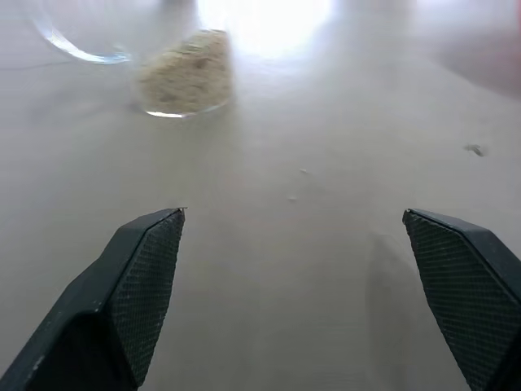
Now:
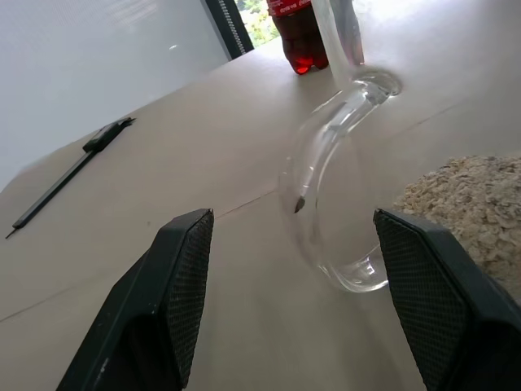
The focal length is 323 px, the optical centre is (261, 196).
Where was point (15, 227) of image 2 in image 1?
out of view
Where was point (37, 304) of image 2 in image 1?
out of view
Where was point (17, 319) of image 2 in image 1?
out of view
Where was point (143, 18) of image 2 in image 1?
out of view
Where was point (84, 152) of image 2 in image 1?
out of view
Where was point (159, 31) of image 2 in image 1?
out of view
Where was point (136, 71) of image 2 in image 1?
out of view
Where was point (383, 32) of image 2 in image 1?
out of view
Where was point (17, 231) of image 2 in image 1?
out of view
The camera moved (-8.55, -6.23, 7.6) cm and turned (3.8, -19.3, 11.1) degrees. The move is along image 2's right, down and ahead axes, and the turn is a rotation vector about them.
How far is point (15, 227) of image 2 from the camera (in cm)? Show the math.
In image 1: out of view, so can't triangulate
Estimated depth: about 35.2 cm
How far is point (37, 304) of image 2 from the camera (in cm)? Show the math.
In image 1: out of view, so can't triangulate
Estimated depth: about 21.4 cm
